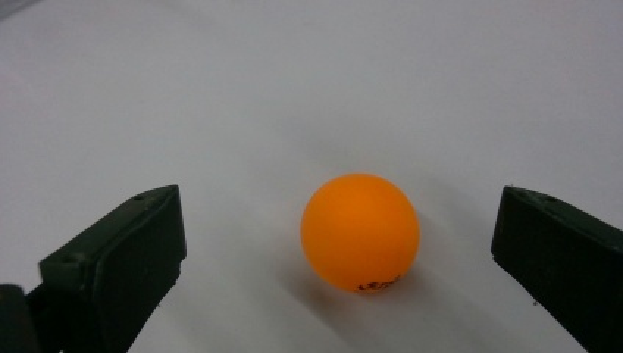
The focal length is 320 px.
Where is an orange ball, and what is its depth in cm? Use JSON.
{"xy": [360, 224], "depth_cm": 9.2}
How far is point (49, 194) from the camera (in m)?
0.145
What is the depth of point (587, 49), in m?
0.173
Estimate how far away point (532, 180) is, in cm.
13.8
